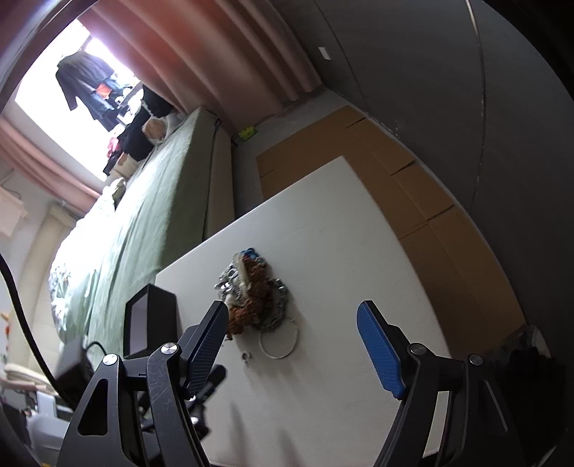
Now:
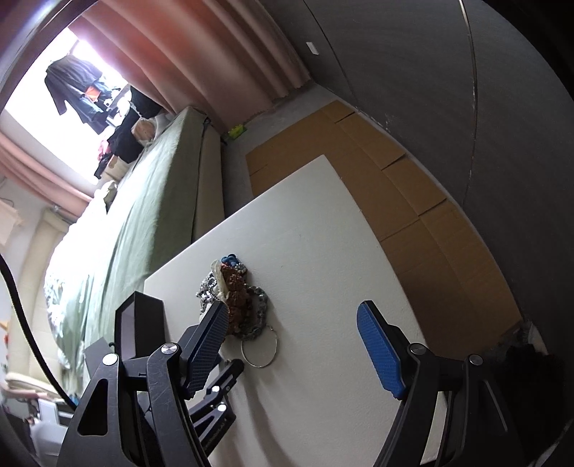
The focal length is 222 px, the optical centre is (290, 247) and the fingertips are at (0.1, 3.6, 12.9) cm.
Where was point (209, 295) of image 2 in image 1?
[229, 286]
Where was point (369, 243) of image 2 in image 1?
[388, 240]
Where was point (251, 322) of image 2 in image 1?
[271, 313]
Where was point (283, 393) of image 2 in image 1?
[301, 385]
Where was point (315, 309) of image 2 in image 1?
[335, 300]
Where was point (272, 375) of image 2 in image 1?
[291, 366]
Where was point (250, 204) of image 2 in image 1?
[269, 201]
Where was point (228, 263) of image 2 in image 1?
[248, 256]
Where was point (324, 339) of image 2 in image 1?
[344, 329]
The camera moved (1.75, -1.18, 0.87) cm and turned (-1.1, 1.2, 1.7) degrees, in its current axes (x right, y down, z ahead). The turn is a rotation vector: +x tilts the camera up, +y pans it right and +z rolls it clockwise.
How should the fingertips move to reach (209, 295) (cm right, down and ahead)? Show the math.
In image 1: (229, 286)
Lens distortion: too large to triangulate
Depth by eye ≈ 24.1 cm
Right of the camera ≈ -9.4 cm
Down from the camera ≈ 5.6 cm
From the fingertips = (right, down, depth) - fingertips = (-9.4, 5.6, 24.1) - (0.1, 3.6, 12.9) = (-9.5, 2.0, 11.2) cm
Between the fingers? no
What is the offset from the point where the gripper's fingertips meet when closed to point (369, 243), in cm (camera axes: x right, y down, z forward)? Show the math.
In image 1: (388, 240)
Lens distortion: too large to triangulate
Depth by eye ≈ 20.1 cm
Right of the camera ≈ 7.5 cm
Down from the camera ≈ -0.4 cm
From the fingertips = (right, down, depth) - fingertips = (7.5, -0.4, 20.1) - (0.1, 3.6, 12.9) = (7.4, -4.0, 7.2) cm
Between the fingers? no
